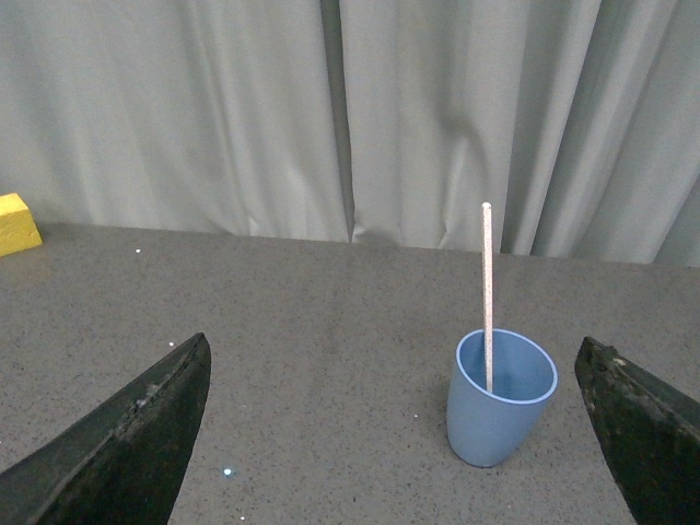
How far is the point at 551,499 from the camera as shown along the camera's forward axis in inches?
14.24

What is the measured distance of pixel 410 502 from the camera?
354 mm

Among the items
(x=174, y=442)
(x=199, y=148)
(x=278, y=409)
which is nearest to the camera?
(x=174, y=442)

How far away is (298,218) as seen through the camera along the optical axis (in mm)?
660

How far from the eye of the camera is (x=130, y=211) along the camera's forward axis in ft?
2.193

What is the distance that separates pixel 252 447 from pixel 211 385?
7.7 cm

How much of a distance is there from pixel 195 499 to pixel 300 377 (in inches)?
5.73

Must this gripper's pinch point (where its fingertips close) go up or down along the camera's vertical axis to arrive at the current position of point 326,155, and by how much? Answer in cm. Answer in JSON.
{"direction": "up", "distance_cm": 17.3}

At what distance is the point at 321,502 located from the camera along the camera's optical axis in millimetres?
349

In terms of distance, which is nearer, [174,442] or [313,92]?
[174,442]

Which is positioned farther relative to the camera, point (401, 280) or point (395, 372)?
point (401, 280)

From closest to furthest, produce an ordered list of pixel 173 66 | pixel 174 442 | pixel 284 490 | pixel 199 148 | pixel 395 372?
1. pixel 174 442
2. pixel 284 490
3. pixel 395 372
4. pixel 173 66
5. pixel 199 148

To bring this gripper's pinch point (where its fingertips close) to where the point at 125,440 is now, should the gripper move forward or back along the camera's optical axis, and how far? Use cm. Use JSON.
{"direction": "back", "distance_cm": 3.5}

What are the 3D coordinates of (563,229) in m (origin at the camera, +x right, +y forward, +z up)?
(0.328, 0.666, 0.061)

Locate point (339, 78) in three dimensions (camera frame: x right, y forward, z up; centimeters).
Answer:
(-1.3, 55.3, 24.2)

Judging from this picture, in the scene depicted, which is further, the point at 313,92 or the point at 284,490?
the point at 313,92

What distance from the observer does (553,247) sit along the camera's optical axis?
0.691 m

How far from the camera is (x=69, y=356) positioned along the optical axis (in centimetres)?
45.7

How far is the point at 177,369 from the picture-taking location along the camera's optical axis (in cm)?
8.3

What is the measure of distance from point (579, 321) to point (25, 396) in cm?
62.9

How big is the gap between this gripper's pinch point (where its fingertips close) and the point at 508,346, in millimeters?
301

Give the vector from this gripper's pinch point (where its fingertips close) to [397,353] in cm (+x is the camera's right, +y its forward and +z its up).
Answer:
(4.3, 38.5, -7.6)

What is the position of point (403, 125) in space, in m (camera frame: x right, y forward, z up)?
(0.072, 0.584, 0.192)

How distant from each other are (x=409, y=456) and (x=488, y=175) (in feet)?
1.281

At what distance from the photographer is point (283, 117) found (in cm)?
57.6

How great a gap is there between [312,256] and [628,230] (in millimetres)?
491

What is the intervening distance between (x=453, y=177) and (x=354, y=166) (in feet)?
0.461
